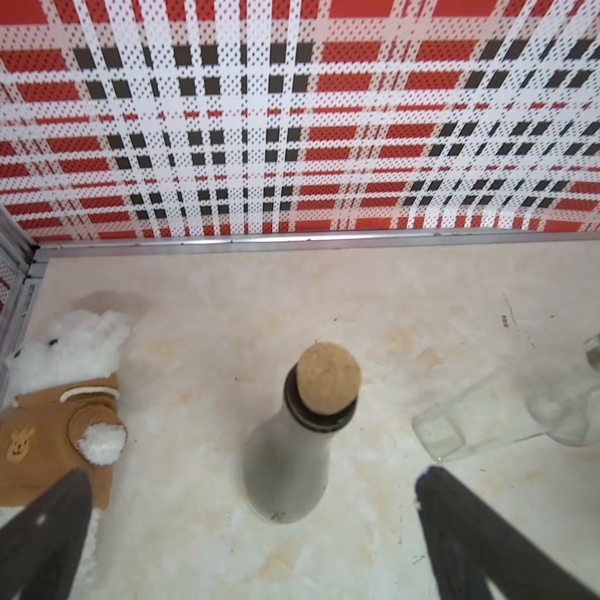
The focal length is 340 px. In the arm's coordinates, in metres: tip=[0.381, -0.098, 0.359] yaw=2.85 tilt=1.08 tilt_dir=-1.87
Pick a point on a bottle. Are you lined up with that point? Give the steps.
Bottle: pixel (307, 413)
Where the gripper would land if lowered straight down: (248, 534)
Offset right in the image ~ 0.020 m
Offset up in the image ~ 0.025 m
Image right, in the arm's axes = (cos(yaw), sin(yaw)) = (cos(2.85), sin(2.85)) = (-0.958, 0.287)
Image up, in the arm's axes = (-sin(yaw), cos(yaw)) = (-0.287, -0.958)
Move = offset right * image right + offset up * image up = 0.020 * (-0.958, 0.287) + 0.025 * (-0.287, -0.958) = (-0.026, -0.018) m
Target = tip + move = (0.381, -0.098) + (-0.026, -0.018) = (0.355, -0.116) m
Length of the move = sqrt((-0.026)**2 + (-0.018)**2) = 0.032 m
Lined up (within 0.02 m)? 0.032 >= 0.02, so no
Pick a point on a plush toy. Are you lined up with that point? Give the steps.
Plush toy: pixel (60, 432)
Where the gripper would land if lowered straight down: (248, 534)
Offset right in the image ~ -0.189 m
Offset up in the image ~ 0.077 m
Image right, in the arm's axes = (cos(yaw), sin(yaw)) = (cos(2.85), sin(2.85)) = (-0.958, 0.287)
Image up, in the arm's axes = (-sin(yaw), cos(yaw)) = (-0.287, -0.958)
Move = offset right * image right + offset up * image up = -0.189 * (-0.958, 0.287) + 0.077 * (-0.287, -0.958) = (0.159, -0.128) m
Target = tip + move = (0.381, -0.098) + (0.159, -0.128) = (0.540, -0.226) m
Length of the move = sqrt(0.159**2 + (-0.128)**2) = 0.204 m
Lined up (within 0.02 m)? 0.204 >= 0.02, so no
